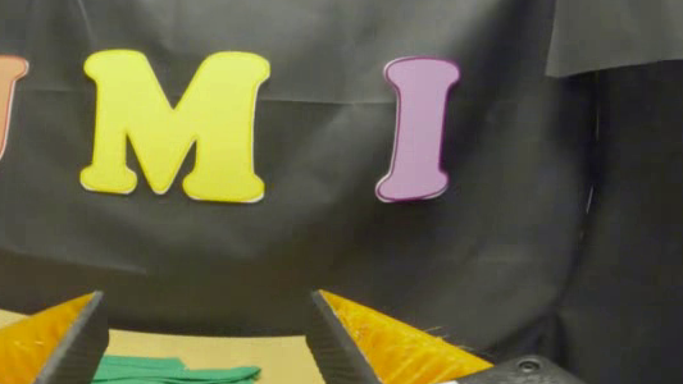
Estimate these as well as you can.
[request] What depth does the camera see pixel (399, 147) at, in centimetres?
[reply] 82.0 cm
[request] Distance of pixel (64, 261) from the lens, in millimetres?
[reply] 661 mm
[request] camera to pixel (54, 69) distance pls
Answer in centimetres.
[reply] 61.8 cm
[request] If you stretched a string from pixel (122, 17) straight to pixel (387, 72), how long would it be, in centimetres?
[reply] 55.5 cm
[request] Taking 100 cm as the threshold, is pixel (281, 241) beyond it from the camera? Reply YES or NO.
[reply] NO
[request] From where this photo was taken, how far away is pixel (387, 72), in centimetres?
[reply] 80.4 cm
